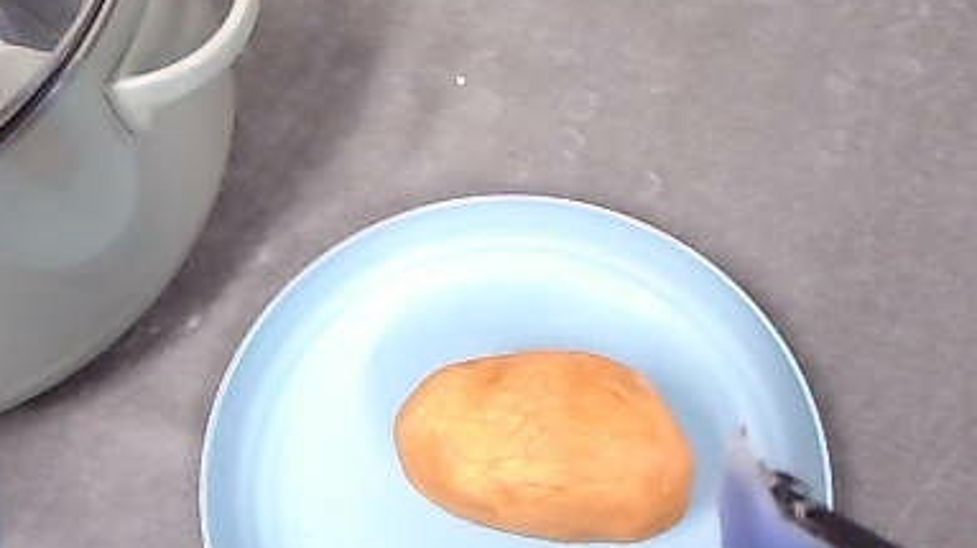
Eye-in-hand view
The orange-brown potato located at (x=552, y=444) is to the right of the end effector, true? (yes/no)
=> Yes.
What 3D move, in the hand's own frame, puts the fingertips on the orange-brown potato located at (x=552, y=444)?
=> Right by 5.5cm, then down by 9.6cm, then forward by 17.7cm.
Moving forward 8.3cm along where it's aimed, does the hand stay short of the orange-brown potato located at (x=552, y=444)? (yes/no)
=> Yes.
